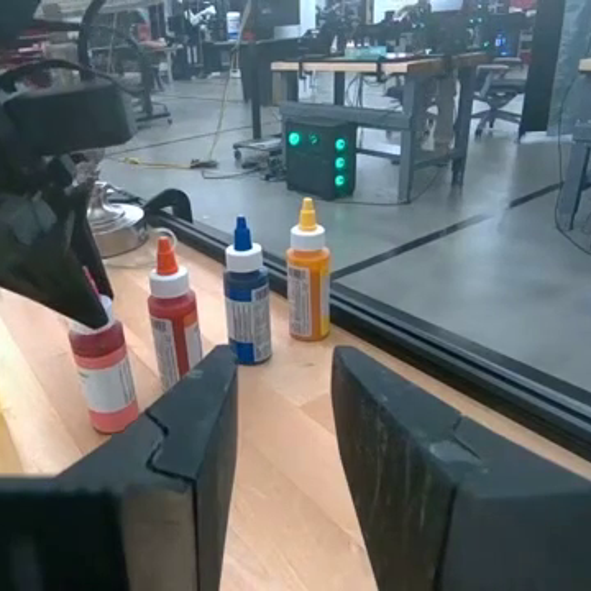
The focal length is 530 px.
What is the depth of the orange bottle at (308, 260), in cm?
45.2
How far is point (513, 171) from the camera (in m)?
4.45
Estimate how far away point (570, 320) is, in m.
2.33
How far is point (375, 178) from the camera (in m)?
4.50
